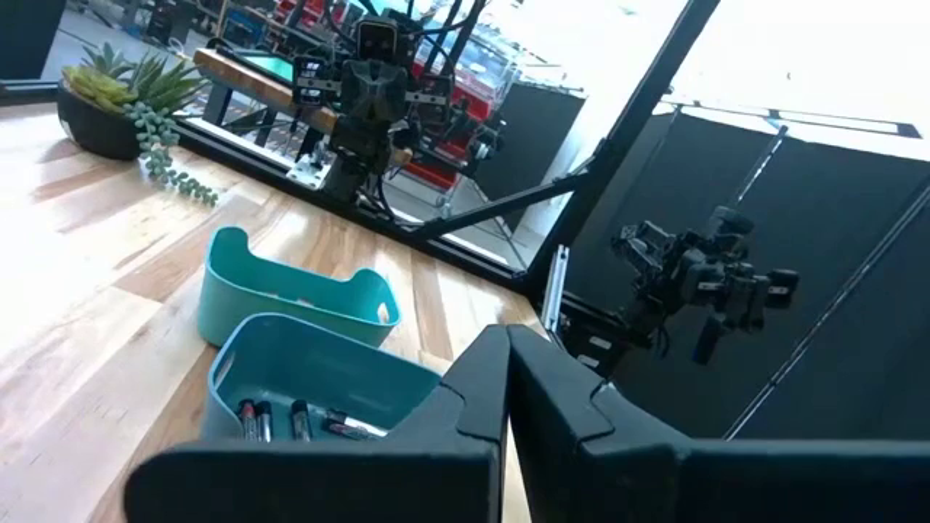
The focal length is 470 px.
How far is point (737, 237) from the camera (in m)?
0.76
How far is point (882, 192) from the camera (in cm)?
180.1
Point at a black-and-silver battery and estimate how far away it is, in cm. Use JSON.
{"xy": [263, 407], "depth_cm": 30.8}
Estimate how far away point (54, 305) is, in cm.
31.0
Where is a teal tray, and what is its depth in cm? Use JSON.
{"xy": [269, 281], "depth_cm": 42.2}
